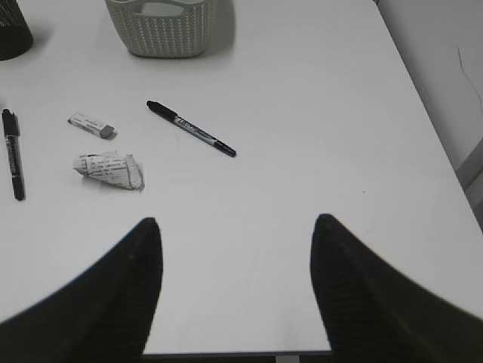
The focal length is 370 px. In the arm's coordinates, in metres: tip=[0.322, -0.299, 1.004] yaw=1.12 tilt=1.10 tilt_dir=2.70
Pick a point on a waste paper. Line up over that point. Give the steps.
Waste paper: at (109, 169)
Going straight down, the gripper lands: below the picture
Offset right in the picture ≈ -0.132 m
Offset up in the picture ≈ 0.186 m
Picture right, in the arm's axes = (cos(yaw), sin(yaw)) = (cos(1.12), sin(1.12)) = (0.436, 0.900)
Picture up, in the arm's axes = (-sin(yaw), cos(yaw)) = (-0.900, 0.436)
Move = offset right × picture right + offset up × picture up = -0.132 × (0.436, 0.900) + 0.186 × (-0.900, 0.436) = (-0.225, -0.038) m
Target = tip + move = (0.322, -0.299) + (-0.225, -0.038) = (0.097, -0.337) m
Distance to move = √((-0.225)² + (-0.038)²) = 0.228 m
Lined up before the move (within 0.02 m)? 0.228 ≥ 0.02, so no
